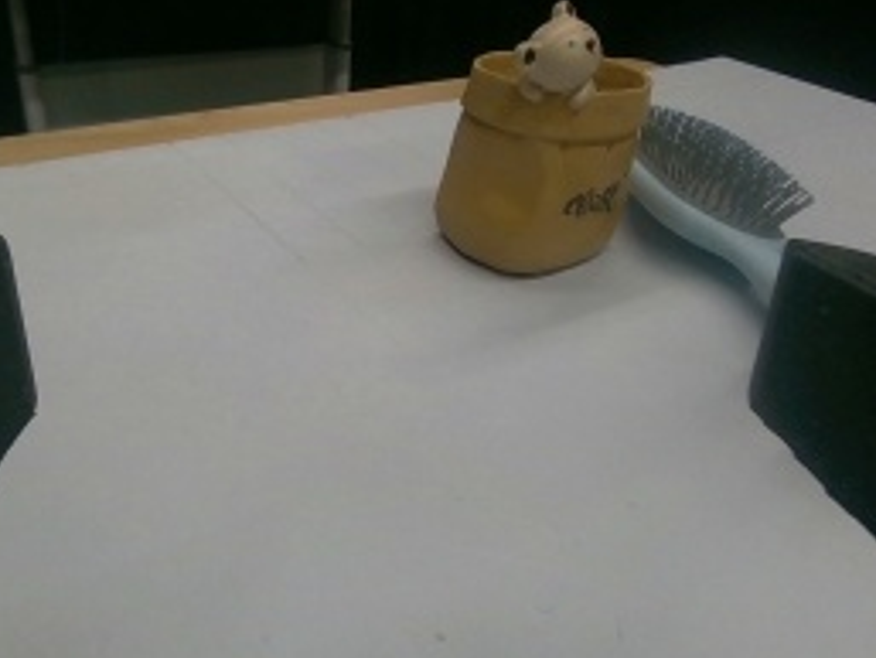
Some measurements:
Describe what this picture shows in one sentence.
A tan sack-shaped pot with a small cream animal figure at its rim stands on a white surface beside a light blue hairbrush, with dark gripper fingers at the left and right edges.
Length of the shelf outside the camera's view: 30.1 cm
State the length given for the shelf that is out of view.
The shelf's length is given as 30.1 cm.
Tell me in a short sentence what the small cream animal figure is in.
The small cream animal figure is in the tan sack-shaped pot.
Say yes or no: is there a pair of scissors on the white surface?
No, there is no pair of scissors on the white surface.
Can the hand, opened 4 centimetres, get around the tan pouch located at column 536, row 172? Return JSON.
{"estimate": false}
